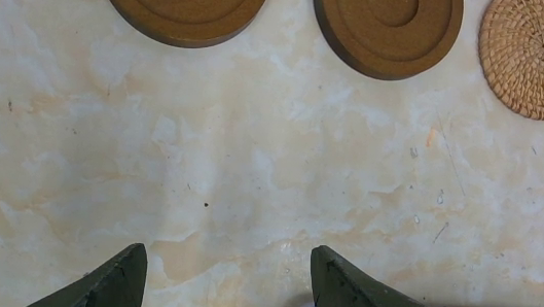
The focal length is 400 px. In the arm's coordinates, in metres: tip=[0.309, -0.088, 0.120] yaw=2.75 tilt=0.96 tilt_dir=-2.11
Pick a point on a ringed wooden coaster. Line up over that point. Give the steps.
Ringed wooden coaster: pixel (187, 2)
Spot straight below the gripper: (196, 247)
Gap right in the picture ≈ -0.009 m
Gap up in the picture ≈ 0.149 m
Picture right, in the arm's axes = (cos(yaw), sin(yaw)) = (cos(2.75), sin(2.75)) = (-0.924, 0.382)
Picture up, in the arm's axes = (-sin(yaw), cos(yaw)) = (-0.382, -0.924)
Move = gap right × picture right + gap up × picture up = -0.009 × (-0.924, 0.382) + 0.149 × (-0.382, -0.924) = (-0.049, -0.141) m
Goal = tip + move = (0.309, -0.088) + (-0.049, -0.141) = (0.260, -0.229) m
Distance to move = √((-0.049)² + (-0.141)²) = 0.149 m
Lined up to begin with (within 0.02 m)? 0.149 ≥ 0.02, so no
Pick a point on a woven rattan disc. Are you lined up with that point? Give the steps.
Woven rattan disc: pixel (514, 34)
Spot straight below the gripper: (196, 247)
Gap right in the picture ≈ 0.236 m
Gap up in the picture ≈ 0.157 m
Picture right, in the arm's axes = (cos(yaw), sin(yaw)) = (cos(2.75), sin(2.75)) = (-0.924, 0.382)
Picture up, in the arm's axes = (-sin(yaw), cos(yaw)) = (-0.382, -0.924)
Move = gap right × picture right + gap up × picture up = 0.236 × (-0.924, 0.382) + 0.157 × (-0.382, -0.924) = (-0.278, -0.055) m
Goal = tip + move = (0.309, -0.088) + (-0.278, -0.055) = (0.031, -0.143) m
Distance to move = √((-0.278)² + (-0.055)²) = 0.283 m
Lined up (within 0.02 m)? 0.283 ≥ 0.02, so no
